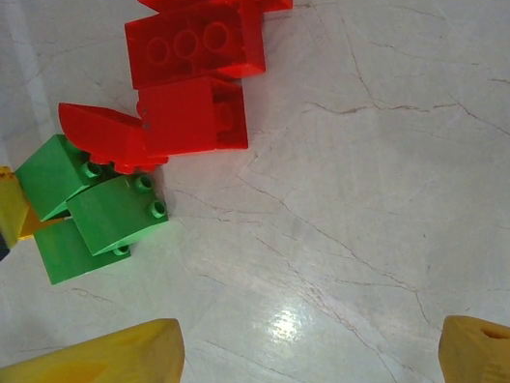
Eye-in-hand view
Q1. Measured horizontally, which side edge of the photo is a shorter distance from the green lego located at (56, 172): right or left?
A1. left

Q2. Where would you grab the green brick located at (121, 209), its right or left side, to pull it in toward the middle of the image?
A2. right

